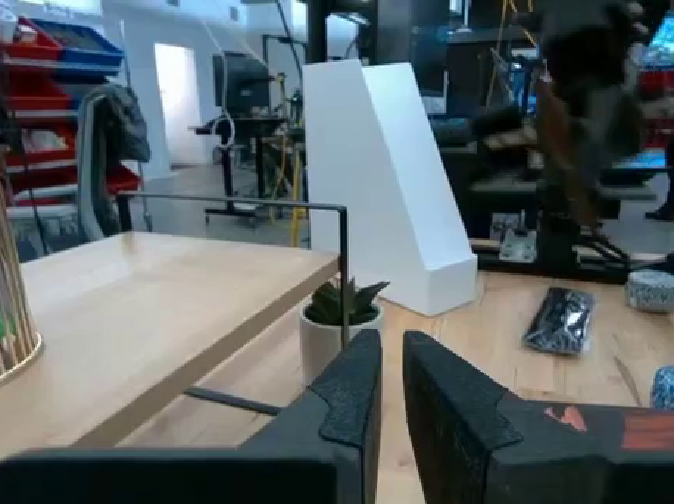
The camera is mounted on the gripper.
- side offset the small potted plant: Left: 3.5cm
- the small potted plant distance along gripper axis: 25.8cm
